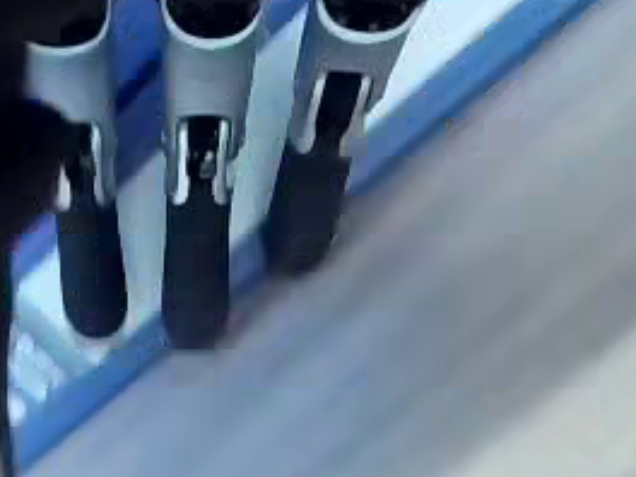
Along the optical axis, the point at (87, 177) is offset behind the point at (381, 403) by 3.8 cm.
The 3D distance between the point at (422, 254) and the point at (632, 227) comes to 3.7 cm.
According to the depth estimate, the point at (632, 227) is 11.5 cm from the camera.
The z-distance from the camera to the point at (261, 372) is 14.8 cm.
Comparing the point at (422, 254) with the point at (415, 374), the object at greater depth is the point at (422, 254).
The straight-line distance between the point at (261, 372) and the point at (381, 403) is 3.7 cm.
